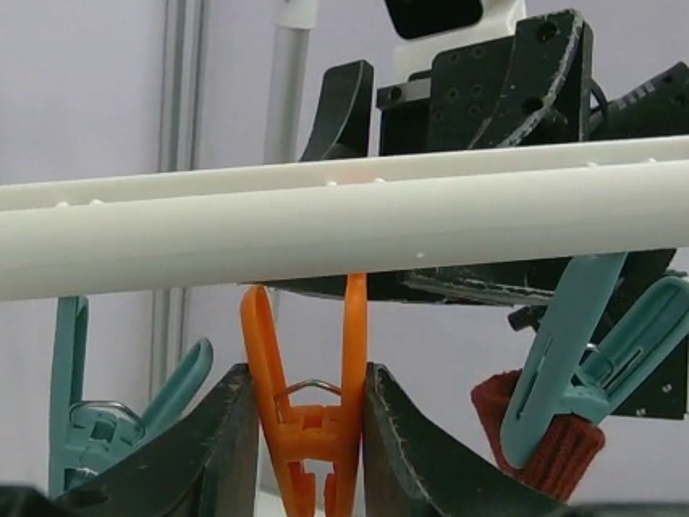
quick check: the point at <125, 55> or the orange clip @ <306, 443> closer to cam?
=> orange clip @ <306, 443>
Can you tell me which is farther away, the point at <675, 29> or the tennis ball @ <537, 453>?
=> Not in view
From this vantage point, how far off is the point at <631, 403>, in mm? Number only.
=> 297
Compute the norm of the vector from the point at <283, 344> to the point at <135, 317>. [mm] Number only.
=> 160
